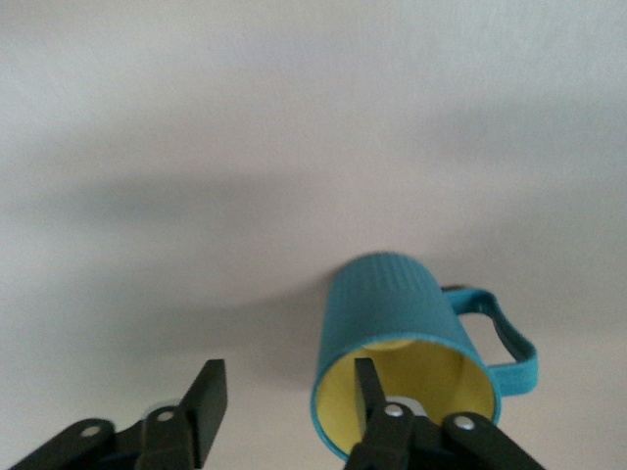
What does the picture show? A black two-fingered gripper in front of a teal mug with a yellow inside, lying on a pale surface.
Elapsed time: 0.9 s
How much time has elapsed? 0.9 s
What movement along the gripper's own three axes takes its tips to the teal cup at (x=392, y=324) in centimetres? right 4.6, then up 1.8, then forward 1.2
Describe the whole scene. A teal mug with a yellow interior lies on its side on a plain, pale surface, with its open end facing the camera and its handle to the right. Two black gripper fingers reach in from the bottom edge, the right one overlapping the mug's opening. Soft shadows fall across the surface.
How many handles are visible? Just one.
